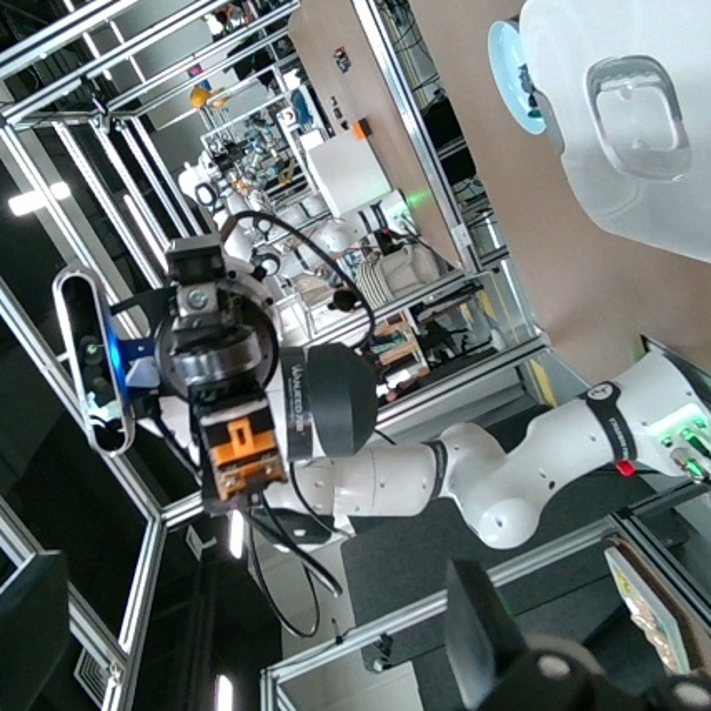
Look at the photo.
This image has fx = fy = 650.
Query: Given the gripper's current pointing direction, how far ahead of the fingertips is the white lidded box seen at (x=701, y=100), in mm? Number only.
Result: 265
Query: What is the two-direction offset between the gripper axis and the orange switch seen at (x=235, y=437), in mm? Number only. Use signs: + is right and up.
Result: [-30, -28]
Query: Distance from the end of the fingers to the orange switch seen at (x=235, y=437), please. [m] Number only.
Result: 0.235
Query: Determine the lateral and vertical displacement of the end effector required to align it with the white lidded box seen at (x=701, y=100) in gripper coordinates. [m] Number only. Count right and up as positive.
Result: [0.267, 0.182]
